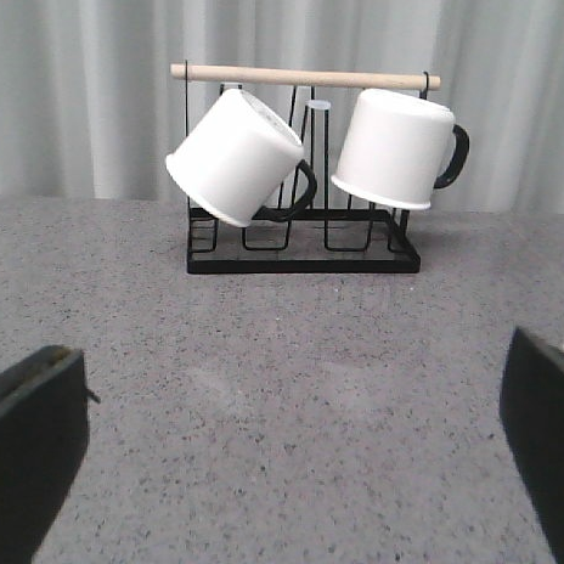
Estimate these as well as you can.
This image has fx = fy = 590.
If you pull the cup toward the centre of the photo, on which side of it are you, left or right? left
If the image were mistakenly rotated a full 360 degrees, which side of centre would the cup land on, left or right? right
